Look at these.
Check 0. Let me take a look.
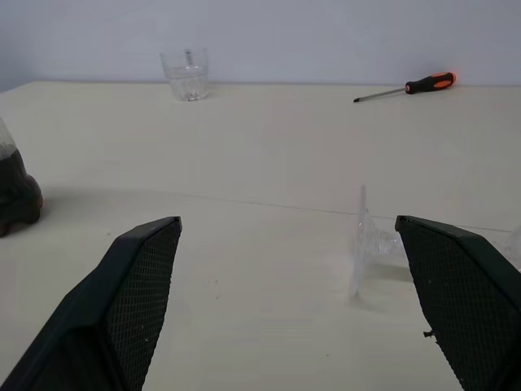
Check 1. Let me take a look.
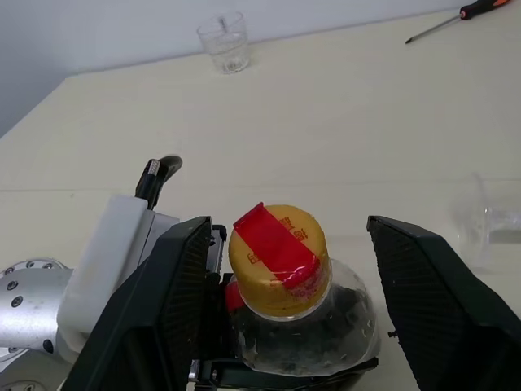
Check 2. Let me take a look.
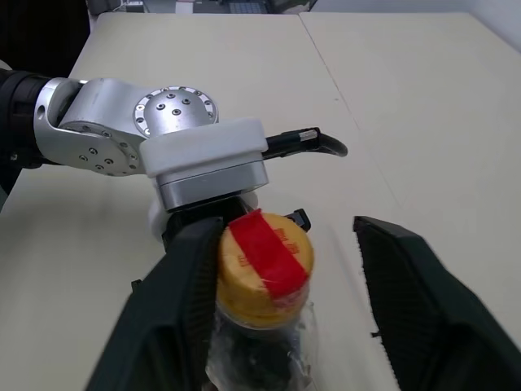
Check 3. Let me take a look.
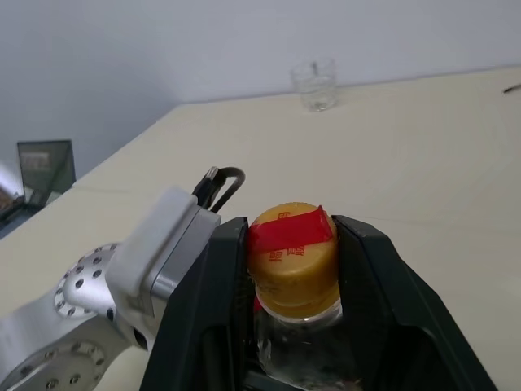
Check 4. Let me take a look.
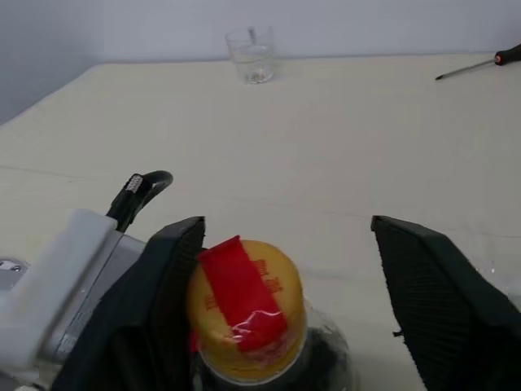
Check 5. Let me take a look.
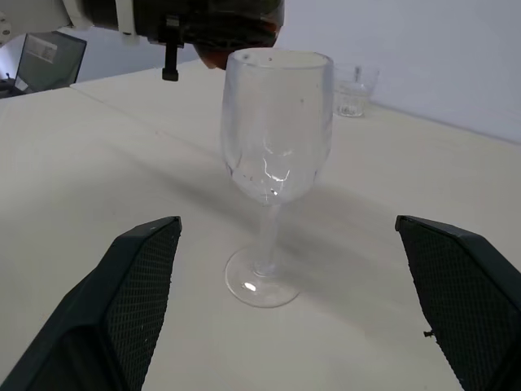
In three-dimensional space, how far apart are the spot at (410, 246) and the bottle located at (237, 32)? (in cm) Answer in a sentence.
Between the spot at (410, 246) and the bottle located at (237, 32), the distance is 17.5 centimeters.
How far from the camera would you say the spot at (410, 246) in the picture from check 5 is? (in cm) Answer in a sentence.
The z-distance from the camera to the spot at (410, 246) in the picture from check 5 is 9.6 centimeters.
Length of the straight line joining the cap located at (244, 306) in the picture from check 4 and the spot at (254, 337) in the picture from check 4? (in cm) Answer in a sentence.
The direct distance between the cap located at (244, 306) in the picture from check 4 and the spot at (254, 337) in the picture from check 4 works out to 0.7 centimeters.
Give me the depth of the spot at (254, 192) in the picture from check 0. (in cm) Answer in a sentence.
The estimated depth of the spot at (254, 192) in the picture from check 0 from the camera is 31.3 centimeters.
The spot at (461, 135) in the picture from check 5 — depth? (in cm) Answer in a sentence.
Along the camera's viewing axis, the spot at (461, 135) in the picture from check 5 is 53.5 centimeters out.
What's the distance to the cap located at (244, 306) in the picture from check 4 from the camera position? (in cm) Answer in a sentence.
The camera's distance to the cap located at (244, 306) in the picture from check 4 comes out to 7.1 centimeters.
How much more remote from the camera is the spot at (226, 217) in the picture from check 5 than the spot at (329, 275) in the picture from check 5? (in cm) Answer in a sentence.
The spot at (226, 217) in the picture from check 5 is farther from the camera than the spot at (329, 275) in the picture from check 5 by 5.6 centimeters.
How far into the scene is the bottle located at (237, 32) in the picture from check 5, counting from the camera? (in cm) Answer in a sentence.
From where the picture was taken, the bottle located at (237, 32) in the picture from check 5 is about 20.8 centimeters away.
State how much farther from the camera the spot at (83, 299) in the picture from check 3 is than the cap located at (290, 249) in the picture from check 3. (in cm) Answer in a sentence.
From the camera, the spot at (83, 299) in the picture from check 3 is more distant than the cap located at (290, 249) in the picture from check 3 by 9.8 centimeters.
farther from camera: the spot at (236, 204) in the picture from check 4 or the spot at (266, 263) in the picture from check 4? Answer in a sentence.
Of the spot at (236, 204) in the picture from check 4 and the spot at (266, 263) in the picture from check 4, the more distant from the viewpoint is the spot at (236, 204) in the picture from check 4.
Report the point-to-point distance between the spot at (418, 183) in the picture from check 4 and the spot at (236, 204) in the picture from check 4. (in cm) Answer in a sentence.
The distance of the spot at (418, 183) in the picture from check 4 from the spot at (236, 204) in the picture from check 4 is about 19.0 centimeters.
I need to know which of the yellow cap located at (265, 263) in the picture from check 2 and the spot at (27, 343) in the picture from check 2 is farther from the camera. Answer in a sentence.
Between the yellow cap located at (265, 263) in the picture from check 2 and the spot at (27, 343) in the picture from check 2, the greater distance from the camera belongs to the spot at (27, 343) in the picture from check 2.
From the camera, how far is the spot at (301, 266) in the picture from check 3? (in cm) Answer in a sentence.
The z-distance from the camera to the spot at (301, 266) in the picture from check 3 is 8.4 centimeters.
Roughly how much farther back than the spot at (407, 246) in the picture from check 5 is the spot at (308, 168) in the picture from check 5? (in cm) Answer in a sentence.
The spot at (308, 168) in the picture from check 5 sits deeper in the scene than the spot at (407, 246) in the picture from check 5, by 10.1 centimeters.
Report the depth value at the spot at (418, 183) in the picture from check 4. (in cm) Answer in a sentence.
The depth of the spot at (418, 183) in the picture from check 4 is 32.9 centimeters.
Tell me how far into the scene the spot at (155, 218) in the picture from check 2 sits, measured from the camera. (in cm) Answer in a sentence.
The photo places the spot at (155, 218) in the picture from check 2 at a depth of 17.1 centimeters.
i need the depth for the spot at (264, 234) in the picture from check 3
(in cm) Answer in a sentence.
The distance from the camera to the spot at (264, 234) in the picture from check 3 is 9.2 centimeters.
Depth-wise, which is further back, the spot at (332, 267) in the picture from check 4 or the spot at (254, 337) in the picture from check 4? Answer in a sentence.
Of the spot at (332, 267) in the picture from check 4 and the spot at (254, 337) in the picture from check 4, the more remote from the camera is the spot at (332, 267) in the picture from check 4.
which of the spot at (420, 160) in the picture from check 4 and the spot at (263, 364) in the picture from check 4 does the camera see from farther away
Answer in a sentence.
Between the spot at (420, 160) in the picture from check 4 and the spot at (263, 364) in the picture from check 4, the object deeper in the scene is the spot at (420, 160) in the picture from check 4.
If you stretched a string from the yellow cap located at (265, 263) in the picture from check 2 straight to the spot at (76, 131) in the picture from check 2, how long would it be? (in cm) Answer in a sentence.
Measured in 3D, the distance from the yellow cap located at (265, 263) in the picture from check 2 to the spot at (76, 131) in the picture from check 2 is 17.8 centimeters.
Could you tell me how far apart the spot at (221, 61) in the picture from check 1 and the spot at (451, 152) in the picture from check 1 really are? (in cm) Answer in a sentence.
The distance of the spot at (221, 61) in the picture from check 1 from the spot at (451, 152) in the picture from check 1 is about 39.1 centimeters.
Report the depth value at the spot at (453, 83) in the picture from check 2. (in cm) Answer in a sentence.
The spot at (453, 83) in the picture from check 2 lies at roughly 50.3 centimeters from the camera.
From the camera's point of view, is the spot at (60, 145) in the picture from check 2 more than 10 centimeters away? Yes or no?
Yes
